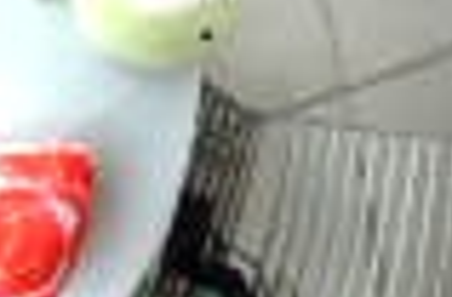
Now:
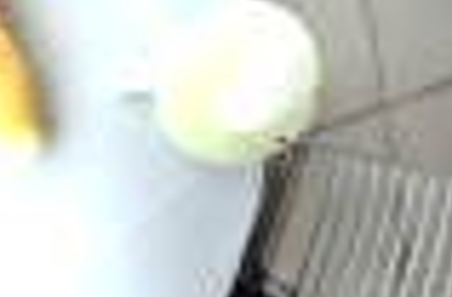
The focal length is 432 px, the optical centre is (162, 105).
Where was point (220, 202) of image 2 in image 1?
[147, 110]
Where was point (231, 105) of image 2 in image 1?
out of view
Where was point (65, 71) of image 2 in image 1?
out of view
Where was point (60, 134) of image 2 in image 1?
out of view
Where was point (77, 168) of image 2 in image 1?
out of view
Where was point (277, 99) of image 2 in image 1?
out of view
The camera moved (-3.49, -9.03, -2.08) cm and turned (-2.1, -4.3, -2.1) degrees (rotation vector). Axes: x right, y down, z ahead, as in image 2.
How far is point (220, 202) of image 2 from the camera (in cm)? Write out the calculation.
Same point in image 1: (147, 110)
Lens distortion: small
Corrected for the turn = (147, 110) rotated by (2.1, 4.3, 2.1) degrees = (180, 94)
Shift in y = 94 - 202 = -108 px
Pixels from centre = 94 - 105 = -11 px
Depth = (focal length · move down - pixels from centre · move ahead) / shift = (432 · (-9.03) - (-11) · (-2.08)) / (-108) = (-3900.96 - 22.88) / (-108) = -3923.84 / (-108) = 36.3 cm
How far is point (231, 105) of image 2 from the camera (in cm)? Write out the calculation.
Same point in image 1: out of view, so can't triangulate
Estimated depth ≈ 29.0 cm
